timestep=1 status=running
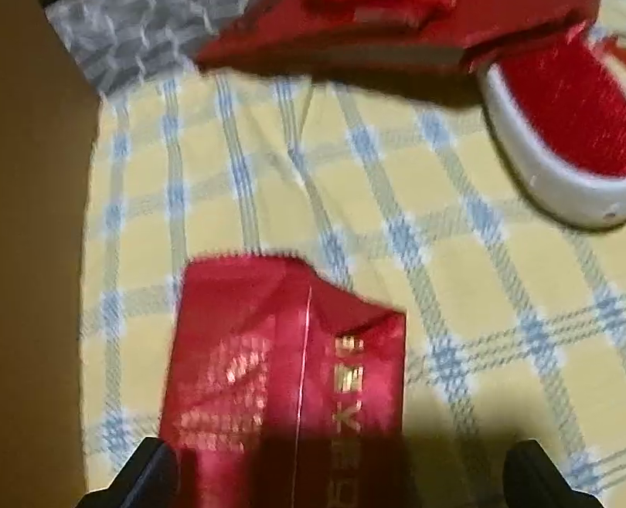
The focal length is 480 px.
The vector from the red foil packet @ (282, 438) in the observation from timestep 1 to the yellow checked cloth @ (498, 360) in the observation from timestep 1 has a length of 6.8cm.
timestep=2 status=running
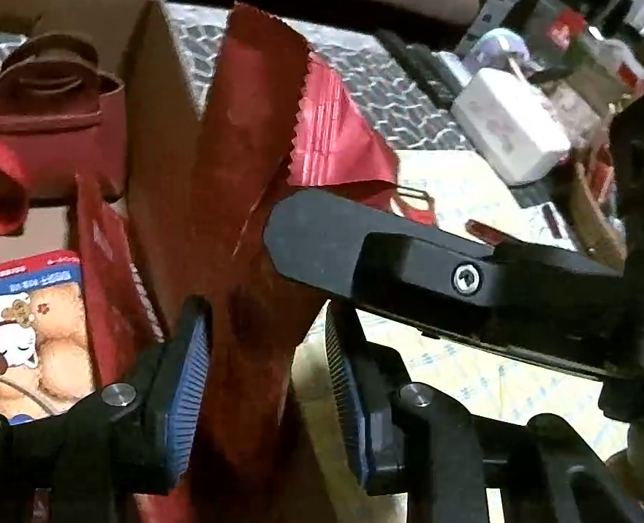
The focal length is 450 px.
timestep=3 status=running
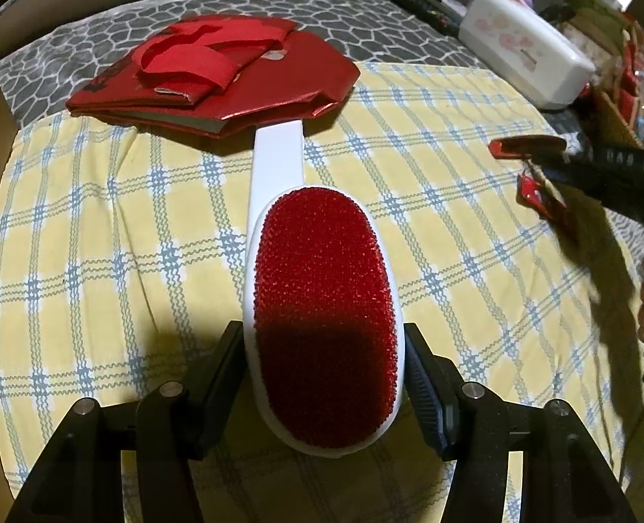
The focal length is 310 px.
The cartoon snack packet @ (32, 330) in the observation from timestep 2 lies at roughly 16.8cm from the camera.
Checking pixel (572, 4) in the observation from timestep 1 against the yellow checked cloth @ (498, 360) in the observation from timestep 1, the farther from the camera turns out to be pixel (572, 4) in the observation from timestep 1.
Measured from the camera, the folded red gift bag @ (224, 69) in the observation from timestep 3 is 13.7cm away.
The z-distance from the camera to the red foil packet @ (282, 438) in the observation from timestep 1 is 12.3cm.
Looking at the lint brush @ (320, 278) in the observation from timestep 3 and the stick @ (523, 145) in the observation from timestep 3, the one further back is the stick.
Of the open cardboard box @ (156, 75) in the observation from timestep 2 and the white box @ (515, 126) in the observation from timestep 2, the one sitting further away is the white box.
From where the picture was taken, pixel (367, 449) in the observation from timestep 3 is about 11.0cm away.
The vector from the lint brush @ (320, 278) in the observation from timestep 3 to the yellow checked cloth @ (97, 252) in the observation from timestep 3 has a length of 10.6cm.
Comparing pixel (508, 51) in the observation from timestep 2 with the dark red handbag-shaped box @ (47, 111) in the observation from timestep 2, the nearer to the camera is the dark red handbag-shaped box @ (47, 111) in the observation from timestep 2.
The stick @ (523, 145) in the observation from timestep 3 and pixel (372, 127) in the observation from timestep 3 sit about 12.8cm from each other.
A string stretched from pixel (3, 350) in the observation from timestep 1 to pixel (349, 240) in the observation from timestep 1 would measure 11.8cm.
